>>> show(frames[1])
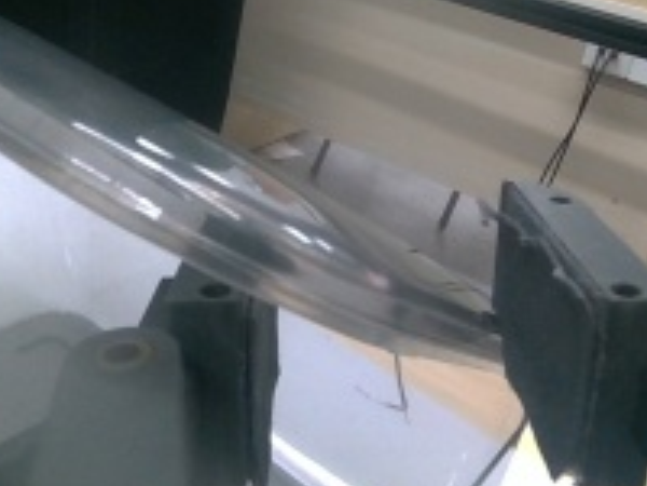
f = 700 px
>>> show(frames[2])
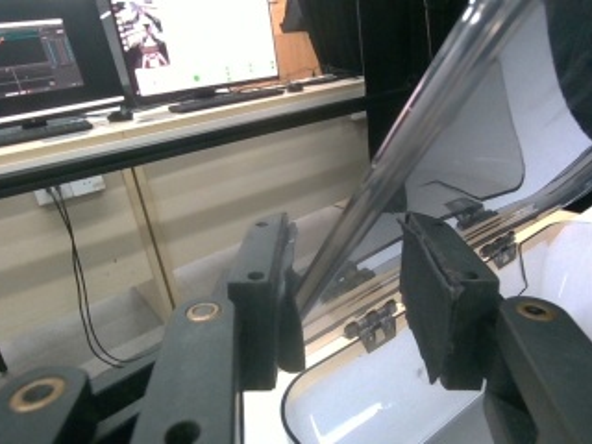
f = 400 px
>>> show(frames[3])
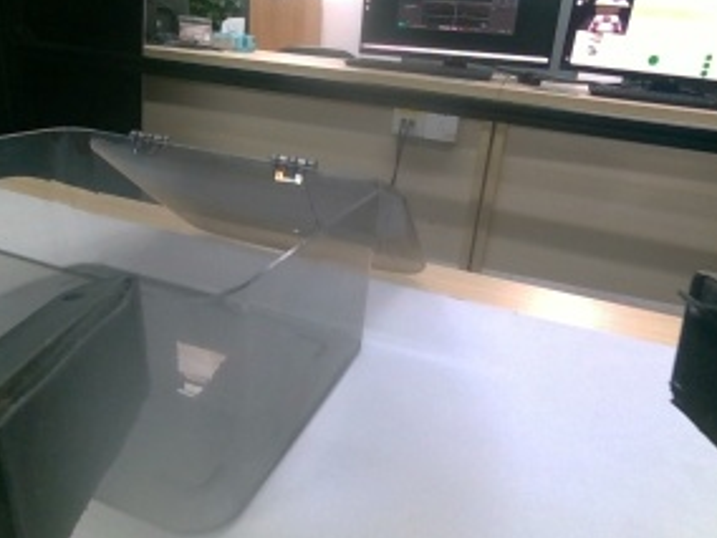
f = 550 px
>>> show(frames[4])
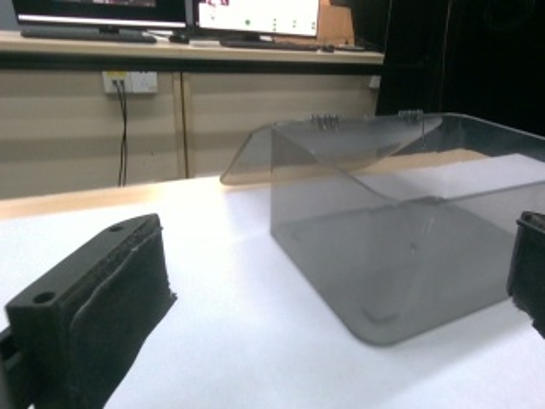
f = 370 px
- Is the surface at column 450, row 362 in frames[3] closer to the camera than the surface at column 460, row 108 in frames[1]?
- yep
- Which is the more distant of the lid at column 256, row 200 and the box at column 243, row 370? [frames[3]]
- the lid
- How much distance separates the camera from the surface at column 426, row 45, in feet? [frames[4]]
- approximately 4.3 ft
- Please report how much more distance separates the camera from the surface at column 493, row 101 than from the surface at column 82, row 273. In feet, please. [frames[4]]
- approximately 3.9 ft
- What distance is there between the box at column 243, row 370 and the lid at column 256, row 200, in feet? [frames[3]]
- approximately 0.6 ft
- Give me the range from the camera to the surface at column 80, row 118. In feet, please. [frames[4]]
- approximately 4.2 ft
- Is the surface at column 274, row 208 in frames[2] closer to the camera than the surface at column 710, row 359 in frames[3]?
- nope
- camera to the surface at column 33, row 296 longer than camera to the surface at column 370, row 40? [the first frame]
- nope
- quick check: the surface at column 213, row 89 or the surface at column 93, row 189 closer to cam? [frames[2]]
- the surface at column 93, row 189
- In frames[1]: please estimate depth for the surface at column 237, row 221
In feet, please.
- approximately 0.3 ft
